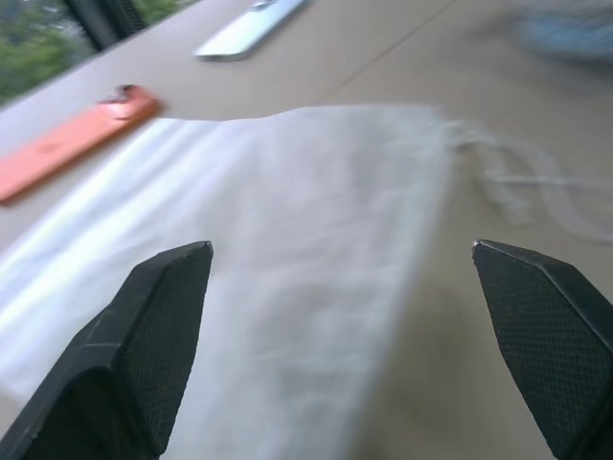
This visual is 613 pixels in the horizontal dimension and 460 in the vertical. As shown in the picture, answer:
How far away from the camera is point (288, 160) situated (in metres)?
0.224

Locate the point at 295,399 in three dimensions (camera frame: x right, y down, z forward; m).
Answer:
(-0.004, 0.052, 0.116)

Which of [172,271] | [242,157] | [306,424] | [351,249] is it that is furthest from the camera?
[242,157]

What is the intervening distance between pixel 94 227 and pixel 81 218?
0.023 metres

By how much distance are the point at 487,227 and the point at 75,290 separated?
0.200 metres

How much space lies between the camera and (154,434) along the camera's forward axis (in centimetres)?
6.5

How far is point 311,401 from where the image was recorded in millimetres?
114

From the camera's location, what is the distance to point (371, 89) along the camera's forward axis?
0.260 m

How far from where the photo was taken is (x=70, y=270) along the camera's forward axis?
0.675 feet

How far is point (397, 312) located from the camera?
0.127 meters

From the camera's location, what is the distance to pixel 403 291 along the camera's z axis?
0.133 metres

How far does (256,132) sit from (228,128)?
27 millimetres

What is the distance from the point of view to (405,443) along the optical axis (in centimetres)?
9.7

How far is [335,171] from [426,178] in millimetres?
48

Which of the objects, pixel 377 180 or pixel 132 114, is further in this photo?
pixel 132 114

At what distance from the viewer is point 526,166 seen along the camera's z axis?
0.562 feet

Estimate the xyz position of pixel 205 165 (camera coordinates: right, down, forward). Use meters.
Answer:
(-0.066, -0.043, 0.244)

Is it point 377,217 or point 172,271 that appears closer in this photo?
point 172,271

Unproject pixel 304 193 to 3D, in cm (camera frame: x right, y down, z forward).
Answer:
(-0.2, -2.0, 19.7)

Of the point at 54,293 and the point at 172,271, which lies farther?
the point at 54,293

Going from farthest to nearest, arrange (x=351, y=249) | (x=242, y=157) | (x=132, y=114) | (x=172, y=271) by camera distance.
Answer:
(x=132, y=114), (x=242, y=157), (x=351, y=249), (x=172, y=271)

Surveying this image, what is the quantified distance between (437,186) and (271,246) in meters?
0.081

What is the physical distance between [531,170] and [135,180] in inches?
9.33
